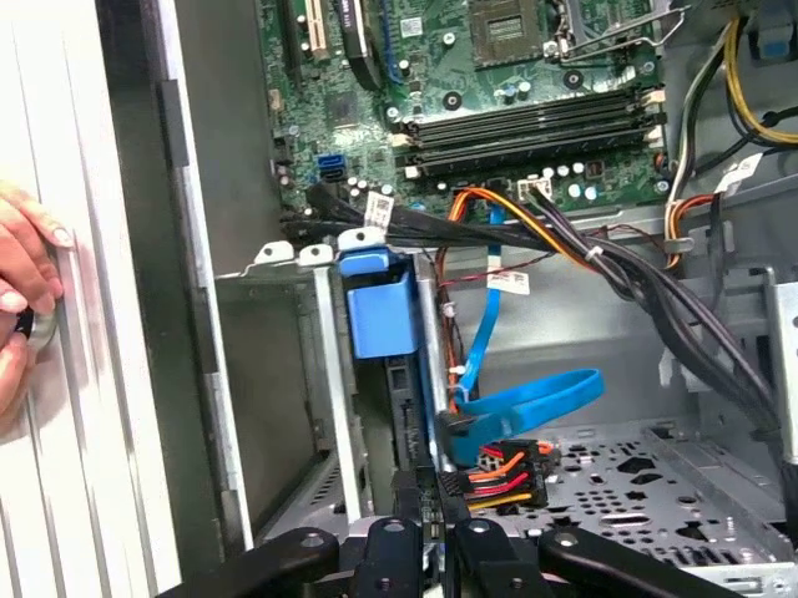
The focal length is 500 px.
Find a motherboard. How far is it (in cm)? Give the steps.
Location: (412, 100)
Opposite edges: (269, 107), (661, 107)
Apparent size = 661 - 269 = 392 px
True size ~ 24.3 cm
Distance = focal length * true size / apparent size = 500 * 24.3 / 392 = 31.0 cm
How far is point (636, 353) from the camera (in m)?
0.32
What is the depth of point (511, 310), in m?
0.33
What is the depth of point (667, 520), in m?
0.22
